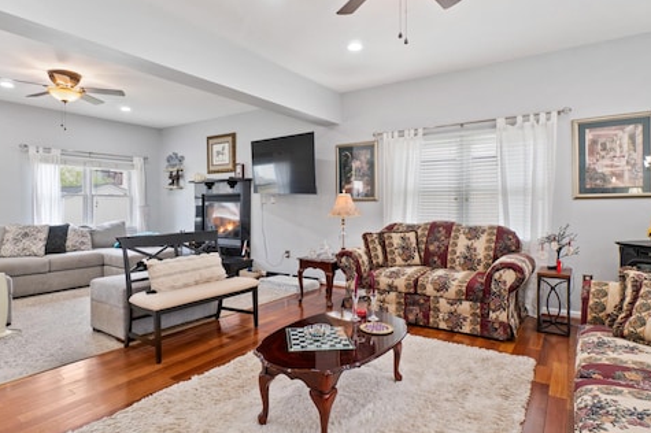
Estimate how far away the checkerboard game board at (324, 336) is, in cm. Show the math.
Endpoints: (286, 339), (348, 337)
Physical size ~ 35.8 cm
Size in the image = sqrt((348 - 286)**2 + (339 - 337)**2) = 62 px
Focal length ~ 370 px
Distance from the camera = focal length * physical size / size in the image = 370 * 35.8 / 62 = 213.6 cm
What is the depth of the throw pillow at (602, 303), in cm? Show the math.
Endpoints: (604, 280), (604, 326)
Physical size ~ 28.7 cm
Size in the image = 326 - 280 = 46 px
Distance from the camera = focal length * physical size / size in the image = 370 * 28.7 / 46 = 230.8 cm
